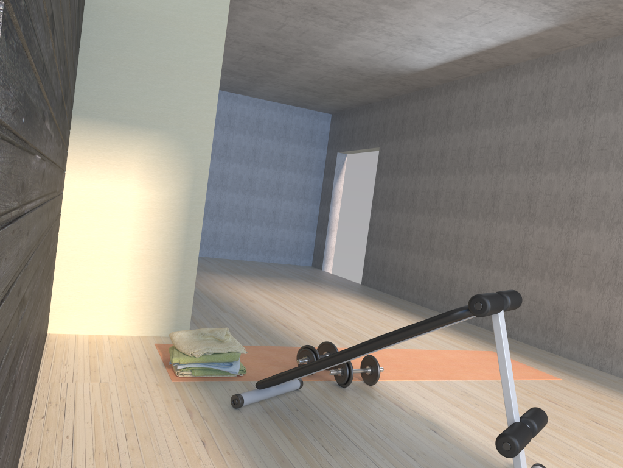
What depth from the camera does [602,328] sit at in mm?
4387

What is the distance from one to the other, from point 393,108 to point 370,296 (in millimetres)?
2757

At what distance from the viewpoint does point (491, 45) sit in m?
5.15

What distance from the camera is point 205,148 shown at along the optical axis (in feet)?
12.0

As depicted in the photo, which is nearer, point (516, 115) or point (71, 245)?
point (71, 245)

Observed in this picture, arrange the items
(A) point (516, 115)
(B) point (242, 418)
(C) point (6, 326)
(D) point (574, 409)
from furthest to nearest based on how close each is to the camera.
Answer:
(A) point (516, 115) > (D) point (574, 409) > (B) point (242, 418) > (C) point (6, 326)

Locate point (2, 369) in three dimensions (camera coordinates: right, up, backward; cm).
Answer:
(-54, -24, -94)

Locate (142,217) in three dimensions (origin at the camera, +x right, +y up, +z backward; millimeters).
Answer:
(-1108, 105, -3530)

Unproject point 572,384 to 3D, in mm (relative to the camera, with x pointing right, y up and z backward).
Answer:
(1840, -1060, -3799)

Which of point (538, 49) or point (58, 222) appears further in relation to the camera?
point (538, 49)

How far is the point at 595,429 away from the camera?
2.92m

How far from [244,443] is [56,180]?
1331mm

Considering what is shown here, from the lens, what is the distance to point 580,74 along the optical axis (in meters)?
4.84

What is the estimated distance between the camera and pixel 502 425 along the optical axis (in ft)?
9.16

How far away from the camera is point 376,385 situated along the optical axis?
319 centimetres

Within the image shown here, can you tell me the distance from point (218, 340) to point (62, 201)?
51.8 inches

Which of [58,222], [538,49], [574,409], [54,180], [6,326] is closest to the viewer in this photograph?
[6,326]

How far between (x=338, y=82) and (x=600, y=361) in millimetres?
4723

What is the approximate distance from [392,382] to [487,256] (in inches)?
112

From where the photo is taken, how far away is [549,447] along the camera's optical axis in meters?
2.57

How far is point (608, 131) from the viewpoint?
4523 millimetres

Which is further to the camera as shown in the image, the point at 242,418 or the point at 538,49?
the point at 538,49

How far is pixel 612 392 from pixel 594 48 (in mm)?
2923
